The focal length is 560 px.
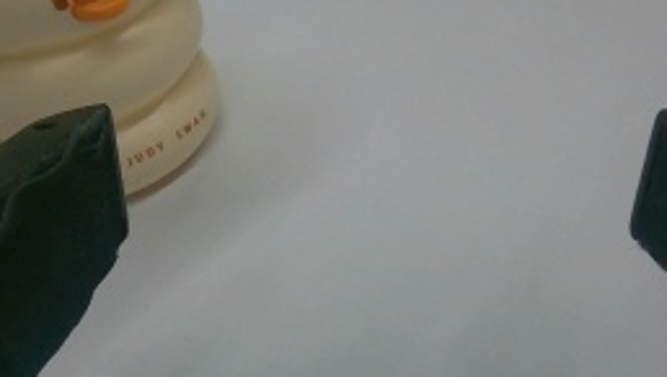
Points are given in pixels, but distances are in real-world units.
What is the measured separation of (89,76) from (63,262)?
11.5 cm

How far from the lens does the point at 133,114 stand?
0.192 m

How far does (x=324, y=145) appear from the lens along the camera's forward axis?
9.01 inches

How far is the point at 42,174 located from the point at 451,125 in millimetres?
184

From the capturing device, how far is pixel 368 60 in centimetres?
27.6

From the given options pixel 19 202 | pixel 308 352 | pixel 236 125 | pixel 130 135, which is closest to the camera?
pixel 19 202

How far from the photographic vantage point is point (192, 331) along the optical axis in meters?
0.170

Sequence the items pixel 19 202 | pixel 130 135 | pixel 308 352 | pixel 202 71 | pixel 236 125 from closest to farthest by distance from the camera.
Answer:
pixel 19 202
pixel 308 352
pixel 130 135
pixel 202 71
pixel 236 125

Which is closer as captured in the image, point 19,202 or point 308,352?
point 19,202

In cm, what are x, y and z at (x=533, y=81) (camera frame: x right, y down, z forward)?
(9.1, -4.9, 25.3)

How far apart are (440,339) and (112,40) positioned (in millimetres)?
135

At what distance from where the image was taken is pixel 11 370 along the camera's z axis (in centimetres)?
6.8

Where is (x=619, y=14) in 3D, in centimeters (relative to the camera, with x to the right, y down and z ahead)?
(15.4, -9.4, 29.4)

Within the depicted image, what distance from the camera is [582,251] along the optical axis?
0.180 m

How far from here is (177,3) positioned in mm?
193

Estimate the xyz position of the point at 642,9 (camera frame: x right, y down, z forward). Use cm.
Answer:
(16.9, -9.8, 29.8)

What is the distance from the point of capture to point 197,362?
0.162m

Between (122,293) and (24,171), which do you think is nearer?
(24,171)

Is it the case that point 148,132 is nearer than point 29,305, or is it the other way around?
point 29,305

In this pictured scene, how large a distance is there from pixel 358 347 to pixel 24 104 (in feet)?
0.412

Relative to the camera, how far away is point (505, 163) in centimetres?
21.3

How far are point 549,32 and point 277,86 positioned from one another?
143 mm
